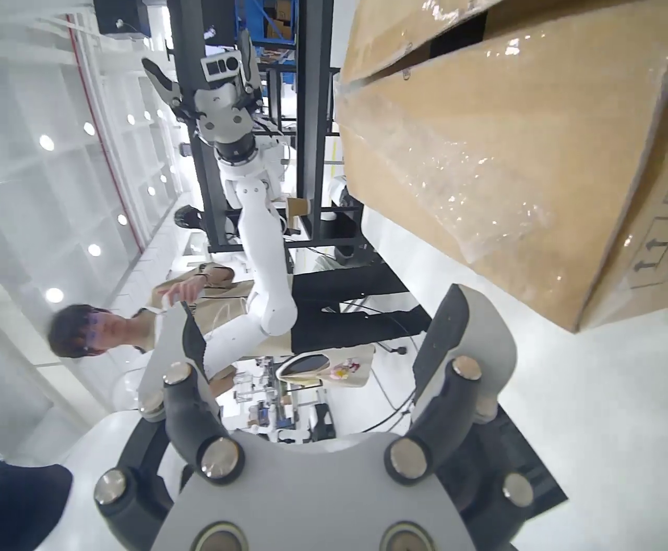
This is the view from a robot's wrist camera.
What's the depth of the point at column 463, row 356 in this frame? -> 7.6 cm
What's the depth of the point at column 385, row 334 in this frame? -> 117.1 cm
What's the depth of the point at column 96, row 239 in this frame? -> 417.7 cm
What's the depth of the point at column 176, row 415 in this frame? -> 6.7 cm
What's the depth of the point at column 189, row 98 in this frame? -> 29.4 cm
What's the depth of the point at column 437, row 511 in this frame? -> 4.9 cm
